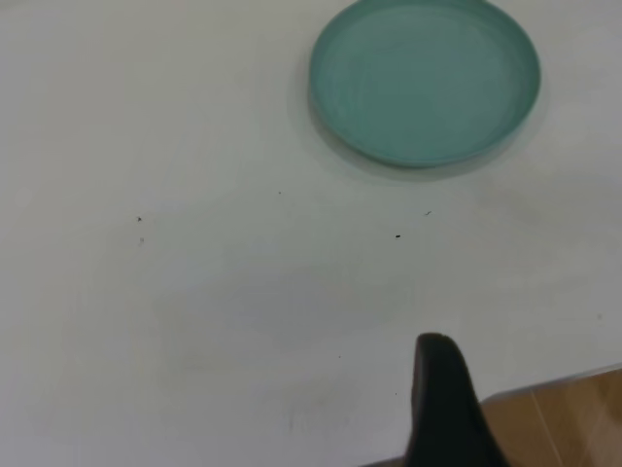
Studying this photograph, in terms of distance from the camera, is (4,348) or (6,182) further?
(6,182)

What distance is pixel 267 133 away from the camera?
0.526m

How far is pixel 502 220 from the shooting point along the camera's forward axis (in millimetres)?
472

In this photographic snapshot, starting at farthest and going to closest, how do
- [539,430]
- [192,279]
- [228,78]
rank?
[228,78]
[192,279]
[539,430]

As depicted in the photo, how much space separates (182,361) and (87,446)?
0.273 ft

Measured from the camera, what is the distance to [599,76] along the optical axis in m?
0.529

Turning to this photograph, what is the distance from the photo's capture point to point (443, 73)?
53.7 cm

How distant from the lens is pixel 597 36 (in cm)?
55.0

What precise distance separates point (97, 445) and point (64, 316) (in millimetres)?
103

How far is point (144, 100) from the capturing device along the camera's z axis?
0.552 metres

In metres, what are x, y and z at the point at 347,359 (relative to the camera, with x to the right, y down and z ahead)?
(0.022, 0.086, 0.430)

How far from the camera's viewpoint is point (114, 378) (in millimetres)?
436

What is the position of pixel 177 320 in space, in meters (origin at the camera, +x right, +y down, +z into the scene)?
(-0.106, 0.061, 0.453)

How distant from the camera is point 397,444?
40.2cm

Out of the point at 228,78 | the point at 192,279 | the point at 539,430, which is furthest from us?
the point at 228,78

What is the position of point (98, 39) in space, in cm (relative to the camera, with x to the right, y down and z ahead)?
(-21.5, -19.8, 59.1)

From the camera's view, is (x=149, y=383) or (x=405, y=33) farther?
(x=405, y=33)

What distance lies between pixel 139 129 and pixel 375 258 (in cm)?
24.5

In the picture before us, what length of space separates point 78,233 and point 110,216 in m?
0.028

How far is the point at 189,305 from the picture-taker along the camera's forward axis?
45.8cm

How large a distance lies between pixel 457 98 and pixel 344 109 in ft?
0.325

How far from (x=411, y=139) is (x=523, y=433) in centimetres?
24.7

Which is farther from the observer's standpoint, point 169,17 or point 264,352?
point 169,17
